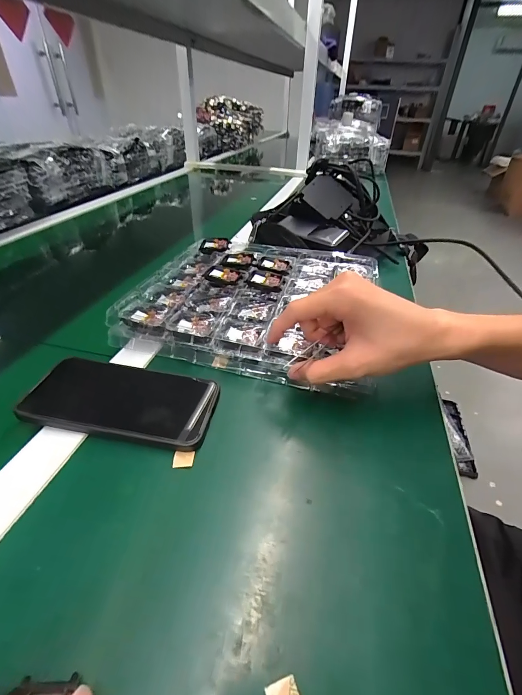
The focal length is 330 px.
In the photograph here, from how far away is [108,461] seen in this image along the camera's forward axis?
255mm

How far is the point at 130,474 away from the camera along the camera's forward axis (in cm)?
24.7

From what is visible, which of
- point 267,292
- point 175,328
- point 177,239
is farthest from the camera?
point 177,239

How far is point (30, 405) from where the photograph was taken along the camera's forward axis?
0.284 metres

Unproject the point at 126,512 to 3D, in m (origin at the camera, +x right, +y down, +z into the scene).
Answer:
(-0.093, 0.114, 0.228)

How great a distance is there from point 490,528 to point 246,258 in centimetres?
47.1

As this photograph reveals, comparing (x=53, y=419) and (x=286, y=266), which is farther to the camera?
(x=286, y=266)

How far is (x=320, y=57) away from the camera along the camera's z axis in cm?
143.9

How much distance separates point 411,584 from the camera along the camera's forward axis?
20.5 cm

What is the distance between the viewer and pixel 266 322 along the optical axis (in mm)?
366

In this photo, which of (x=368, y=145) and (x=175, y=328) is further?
(x=368, y=145)

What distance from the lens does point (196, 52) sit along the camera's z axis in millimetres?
1297

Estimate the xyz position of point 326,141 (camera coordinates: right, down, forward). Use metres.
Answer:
(0.242, -0.763, 1.227)

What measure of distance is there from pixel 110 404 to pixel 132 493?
3.36 inches

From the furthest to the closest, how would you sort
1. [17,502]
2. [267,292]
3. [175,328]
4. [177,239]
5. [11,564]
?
1. [177,239]
2. [267,292]
3. [175,328]
4. [17,502]
5. [11,564]

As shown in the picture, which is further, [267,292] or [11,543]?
[267,292]

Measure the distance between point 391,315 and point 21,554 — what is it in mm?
301

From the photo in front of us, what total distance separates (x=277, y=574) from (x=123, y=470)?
0.131 meters

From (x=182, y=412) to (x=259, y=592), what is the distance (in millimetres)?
143

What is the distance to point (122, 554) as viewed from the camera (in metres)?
0.210

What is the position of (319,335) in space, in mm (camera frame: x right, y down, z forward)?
(57, -12, 320)

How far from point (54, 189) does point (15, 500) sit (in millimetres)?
823

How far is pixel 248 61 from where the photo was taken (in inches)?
63.95
